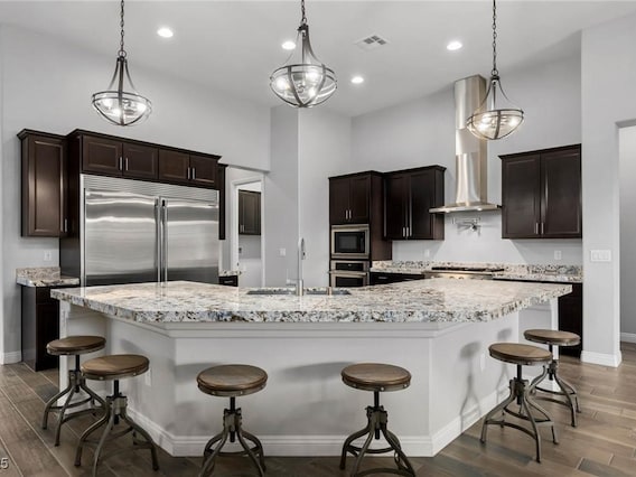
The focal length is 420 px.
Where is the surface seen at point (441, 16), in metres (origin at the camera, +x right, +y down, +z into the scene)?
(1.23, -2.22, 4.24)

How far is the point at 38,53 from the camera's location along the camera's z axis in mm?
4439

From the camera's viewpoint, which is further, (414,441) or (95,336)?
(95,336)

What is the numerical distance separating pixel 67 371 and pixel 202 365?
1379 mm

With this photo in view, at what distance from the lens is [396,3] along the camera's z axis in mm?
4013

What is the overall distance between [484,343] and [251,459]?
1777 millimetres

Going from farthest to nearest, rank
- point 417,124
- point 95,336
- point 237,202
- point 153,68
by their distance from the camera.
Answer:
point 237,202 > point 417,124 > point 153,68 > point 95,336

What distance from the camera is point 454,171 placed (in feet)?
20.4

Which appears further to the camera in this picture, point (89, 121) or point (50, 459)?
point (89, 121)

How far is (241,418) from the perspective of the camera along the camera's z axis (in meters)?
2.24

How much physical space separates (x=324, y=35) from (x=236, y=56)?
45.6 inches

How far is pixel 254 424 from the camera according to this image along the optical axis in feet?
7.95

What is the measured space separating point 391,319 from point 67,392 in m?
2.35

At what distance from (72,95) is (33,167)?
104cm

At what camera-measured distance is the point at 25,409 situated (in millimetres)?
3036

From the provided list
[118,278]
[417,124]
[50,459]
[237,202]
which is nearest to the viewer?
[50,459]

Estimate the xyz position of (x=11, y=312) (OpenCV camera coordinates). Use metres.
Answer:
(-3.17, 0.77, 4.24)

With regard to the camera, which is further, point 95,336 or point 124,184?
point 124,184

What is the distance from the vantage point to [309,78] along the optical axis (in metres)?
2.62

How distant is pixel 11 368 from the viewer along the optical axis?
13.2 ft

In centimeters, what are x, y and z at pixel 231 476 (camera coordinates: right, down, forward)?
(-45, 123, 217)

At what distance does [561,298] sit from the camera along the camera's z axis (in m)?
4.74

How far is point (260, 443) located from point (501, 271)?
418 centimetres
